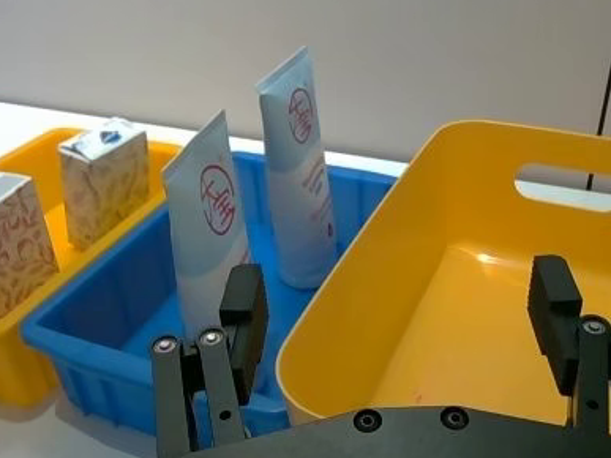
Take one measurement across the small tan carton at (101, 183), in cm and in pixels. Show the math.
Actual size ≈ 6.4 cm
Endpoints: (64, 186), (147, 181)
Apparent size = √((147 - 64)² + (186 - 181)²) = 83 px
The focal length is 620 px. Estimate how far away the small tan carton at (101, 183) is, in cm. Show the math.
Depth = focal length × actual size / apparent size = 620 × 6.4 / 83 = 47.8 cm
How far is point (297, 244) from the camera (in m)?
0.434
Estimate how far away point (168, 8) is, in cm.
64.1
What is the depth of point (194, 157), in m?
0.297
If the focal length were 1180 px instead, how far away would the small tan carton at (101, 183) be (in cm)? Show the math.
Depth = focal length × actual size / apparent size = 1180 × 6.4 / 83 = 91.0 cm
